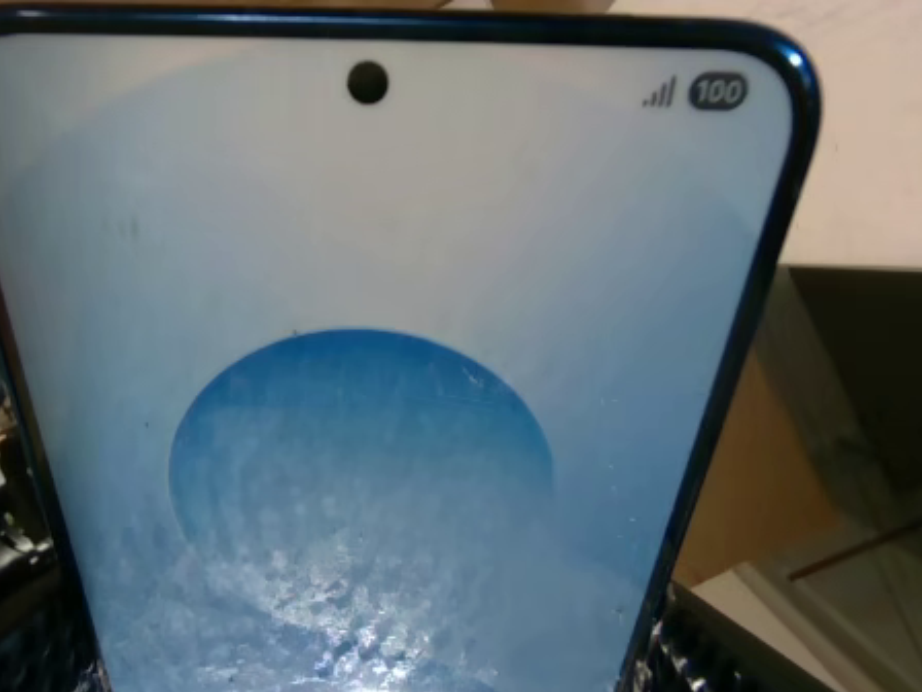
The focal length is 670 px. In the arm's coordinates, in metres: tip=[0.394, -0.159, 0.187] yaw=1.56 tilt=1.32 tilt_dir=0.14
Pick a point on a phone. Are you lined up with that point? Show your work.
Phone: pixel (373, 239)
Going straight down, the gripper lands at: (360, 608)
Gap right in the image ≈ 0.028 m
Gap up in the image ≈ 0.024 m
Image right, in the arm's axes = (cos(yaw), sin(yaw)) = (cos(1.56), sin(1.56)) = (0.011, 1.000)
Image up, in the arm's axes = (-sin(yaw), cos(yaw)) = (-1.000, 0.011)
Move = gap right · image right + gap up · image up = 0.028 · (0.011, 1.000) + 0.024 · (-1.000, 0.011) = (-0.024, 0.028) m
New position = tip + move = (0.394, -0.159) + (-0.024, 0.028) = (0.370, -0.131) m
Length of the move = √((-0.024)² + 0.028²) = 0.037 m
Lined up (within 0.02 m)? 0.037 ≥ 0.02, so no
